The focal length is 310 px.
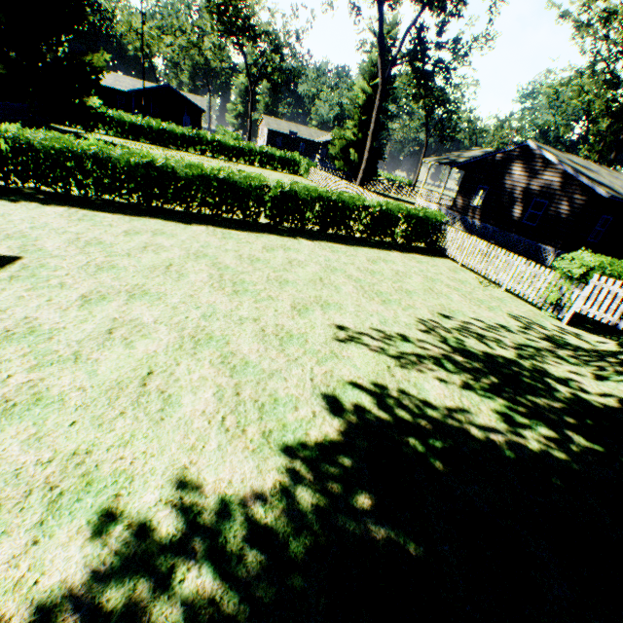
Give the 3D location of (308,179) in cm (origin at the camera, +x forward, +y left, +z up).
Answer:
(3422, 37, 1449)

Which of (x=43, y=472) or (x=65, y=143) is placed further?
(x=65, y=143)

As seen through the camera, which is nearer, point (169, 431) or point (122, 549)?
point (122, 549)

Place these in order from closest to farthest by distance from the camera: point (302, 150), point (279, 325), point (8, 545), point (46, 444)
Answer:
1. point (8, 545)
2. point (46, 444)
3. point (279, 325)
4. point (302, 150)

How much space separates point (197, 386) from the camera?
14.4 ft

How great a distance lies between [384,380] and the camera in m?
5.48

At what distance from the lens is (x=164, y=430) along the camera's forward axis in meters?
3.66

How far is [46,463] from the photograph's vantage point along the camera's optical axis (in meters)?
3.06

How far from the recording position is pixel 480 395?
5.70m

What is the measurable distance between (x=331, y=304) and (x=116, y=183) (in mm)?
8675

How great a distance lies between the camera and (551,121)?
79250 mm

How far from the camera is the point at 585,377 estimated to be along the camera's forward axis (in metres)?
7.22

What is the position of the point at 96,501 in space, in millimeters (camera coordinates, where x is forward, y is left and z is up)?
(2877, 1982, -1758)

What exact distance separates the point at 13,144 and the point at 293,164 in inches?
1194

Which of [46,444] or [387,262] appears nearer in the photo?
[46,444]

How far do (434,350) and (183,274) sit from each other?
6008mm

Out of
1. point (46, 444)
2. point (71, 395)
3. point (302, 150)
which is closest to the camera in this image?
point (46, 444)

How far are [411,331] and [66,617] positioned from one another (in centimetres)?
681

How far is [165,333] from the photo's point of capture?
527 cm

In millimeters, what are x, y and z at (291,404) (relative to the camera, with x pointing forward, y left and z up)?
(4480, 287, -1337)

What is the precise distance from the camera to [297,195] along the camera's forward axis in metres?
13.4

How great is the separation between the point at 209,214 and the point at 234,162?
25.5 m

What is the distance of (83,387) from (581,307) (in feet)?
42.1
